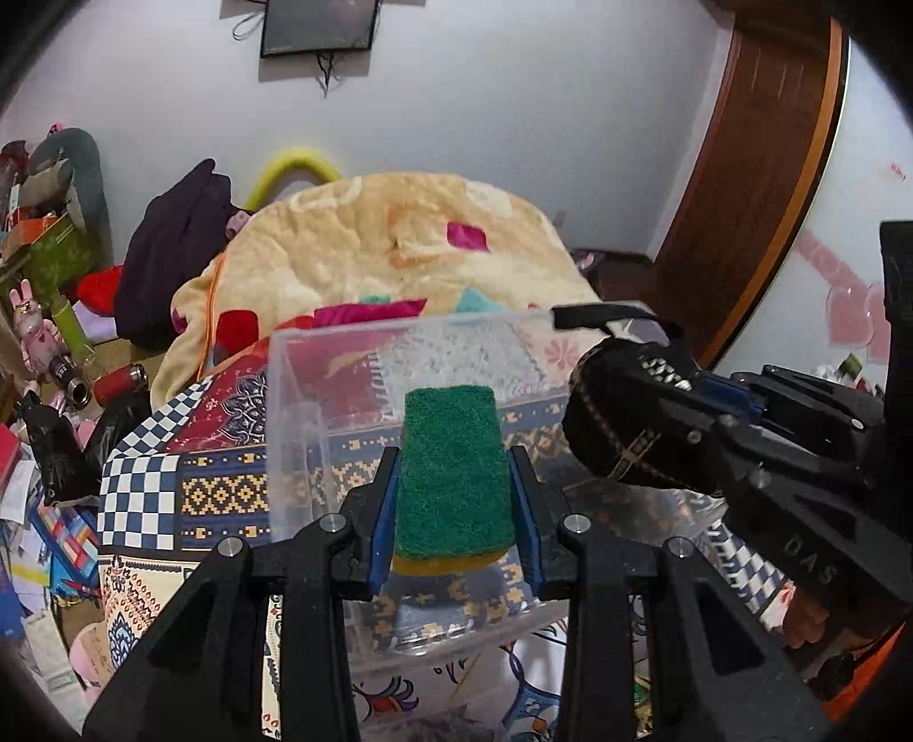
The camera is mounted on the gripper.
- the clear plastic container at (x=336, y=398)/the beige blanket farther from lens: The beige blanket
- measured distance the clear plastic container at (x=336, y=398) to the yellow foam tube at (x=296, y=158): 51.2 in
